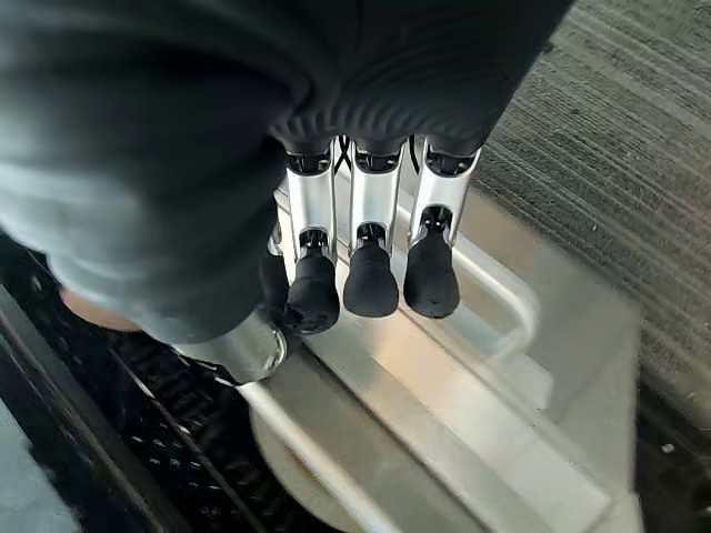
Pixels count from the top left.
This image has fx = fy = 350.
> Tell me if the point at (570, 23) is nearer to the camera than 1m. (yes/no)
Yes
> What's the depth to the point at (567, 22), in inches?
It's about 18.8in away.
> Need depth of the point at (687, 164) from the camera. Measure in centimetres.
Close to 46.5cm.
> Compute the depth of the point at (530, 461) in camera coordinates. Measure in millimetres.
146mm from the camera.
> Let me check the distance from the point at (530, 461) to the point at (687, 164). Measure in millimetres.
About 553mm, straight-line.
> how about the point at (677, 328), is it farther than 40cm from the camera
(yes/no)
Yes
